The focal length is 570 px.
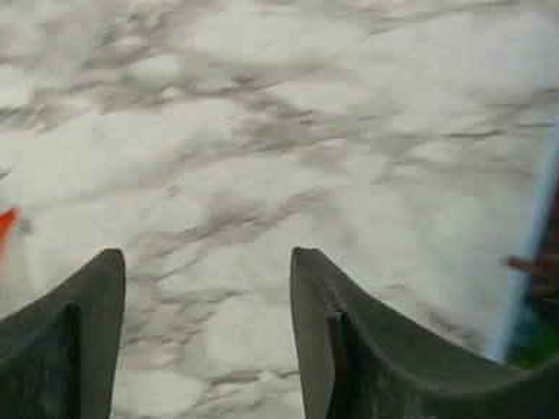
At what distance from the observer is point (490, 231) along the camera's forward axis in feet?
1.084

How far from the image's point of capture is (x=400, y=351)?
0.081 metres

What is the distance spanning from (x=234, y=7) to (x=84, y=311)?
367 millimetres

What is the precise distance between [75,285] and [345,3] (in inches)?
13.79

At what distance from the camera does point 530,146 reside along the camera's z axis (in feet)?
1.133

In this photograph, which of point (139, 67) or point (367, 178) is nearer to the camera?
point (367, 178)

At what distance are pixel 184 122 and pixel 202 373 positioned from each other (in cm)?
17.0

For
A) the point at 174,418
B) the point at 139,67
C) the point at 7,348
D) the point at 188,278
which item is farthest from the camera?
the point at 139,67

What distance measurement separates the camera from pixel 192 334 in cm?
33.5

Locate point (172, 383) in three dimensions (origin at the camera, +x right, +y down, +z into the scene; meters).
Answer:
(-0.062, 0.100, 0.326)

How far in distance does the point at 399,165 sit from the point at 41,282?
24.2 cm

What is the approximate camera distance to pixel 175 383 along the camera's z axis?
32.6 centimetres

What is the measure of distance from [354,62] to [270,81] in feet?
0.191

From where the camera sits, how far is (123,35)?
43.2 cm

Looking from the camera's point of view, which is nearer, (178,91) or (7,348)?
(7,348)

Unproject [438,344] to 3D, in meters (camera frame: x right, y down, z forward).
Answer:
(0.023, 0.020, 0.087)

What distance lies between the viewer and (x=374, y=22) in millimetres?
397

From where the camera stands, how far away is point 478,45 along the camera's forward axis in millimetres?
377

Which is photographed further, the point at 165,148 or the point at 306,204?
the point at 165,148

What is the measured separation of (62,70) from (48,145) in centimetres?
6.7

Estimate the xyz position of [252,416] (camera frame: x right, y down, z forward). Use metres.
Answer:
(-0.015, 0.113, 0.313)

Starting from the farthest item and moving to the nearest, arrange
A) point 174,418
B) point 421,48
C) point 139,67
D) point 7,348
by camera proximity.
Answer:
1. point 139,67
2. point 421,48
3. point 174,418
4. point 7,348

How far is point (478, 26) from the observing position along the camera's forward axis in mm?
383
